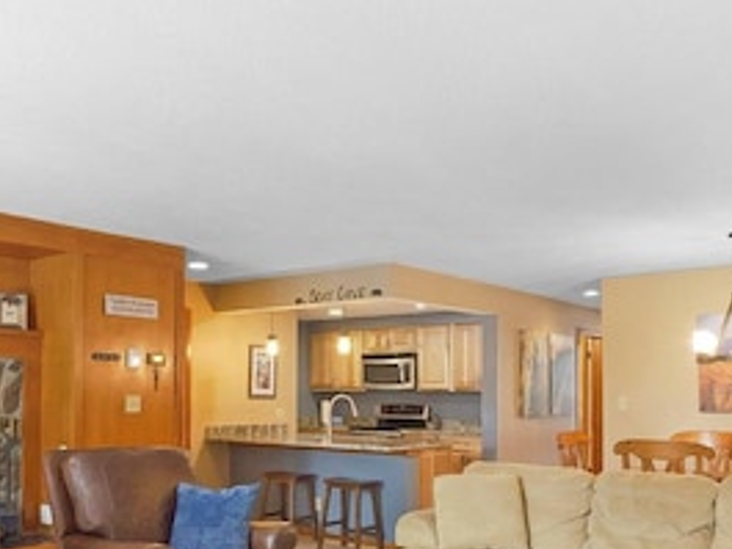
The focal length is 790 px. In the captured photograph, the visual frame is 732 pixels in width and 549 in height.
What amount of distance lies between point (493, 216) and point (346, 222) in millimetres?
849

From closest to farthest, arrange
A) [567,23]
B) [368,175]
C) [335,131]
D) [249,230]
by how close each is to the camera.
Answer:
[567,23]
[335,131]
[368,175]
[249,230]

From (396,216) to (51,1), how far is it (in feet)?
8.99

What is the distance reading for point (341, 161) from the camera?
361cm

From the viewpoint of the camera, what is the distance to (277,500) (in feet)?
22.9

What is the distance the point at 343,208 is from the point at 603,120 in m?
1.70

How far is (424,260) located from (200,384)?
2.79 metres

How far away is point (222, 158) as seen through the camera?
357 centimetres

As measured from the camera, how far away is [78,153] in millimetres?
3491

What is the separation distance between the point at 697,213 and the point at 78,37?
3520 millimetres

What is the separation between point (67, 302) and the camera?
209 inches

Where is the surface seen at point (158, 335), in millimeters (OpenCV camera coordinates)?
(-1556, 474, 5807)

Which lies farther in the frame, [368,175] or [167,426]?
[167,426]

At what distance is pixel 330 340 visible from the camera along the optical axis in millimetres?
8789

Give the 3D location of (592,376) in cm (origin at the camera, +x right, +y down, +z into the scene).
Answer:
(276, 132, 996)

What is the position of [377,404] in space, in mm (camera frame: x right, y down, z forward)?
(102, 1514, 8929)

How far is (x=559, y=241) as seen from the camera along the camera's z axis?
5.45 metres

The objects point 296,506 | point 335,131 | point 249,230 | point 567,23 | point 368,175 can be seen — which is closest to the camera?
point 567,23

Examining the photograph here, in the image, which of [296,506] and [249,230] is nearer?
[249,230]

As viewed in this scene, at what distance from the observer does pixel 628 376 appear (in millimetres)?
6933

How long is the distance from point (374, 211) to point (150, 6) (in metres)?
2.46

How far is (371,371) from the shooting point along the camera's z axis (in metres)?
8.41
